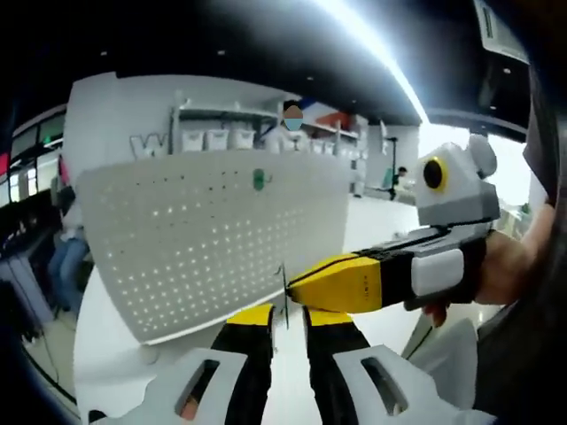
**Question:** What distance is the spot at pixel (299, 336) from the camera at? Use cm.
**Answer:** 34.9

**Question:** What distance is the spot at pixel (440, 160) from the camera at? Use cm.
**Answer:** 10.0

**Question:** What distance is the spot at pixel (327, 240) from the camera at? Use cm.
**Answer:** 59.7

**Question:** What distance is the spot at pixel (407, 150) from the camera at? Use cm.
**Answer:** 410.4

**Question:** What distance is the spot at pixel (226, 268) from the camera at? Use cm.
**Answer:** 36.6

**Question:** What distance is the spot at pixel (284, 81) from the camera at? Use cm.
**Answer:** 271.8

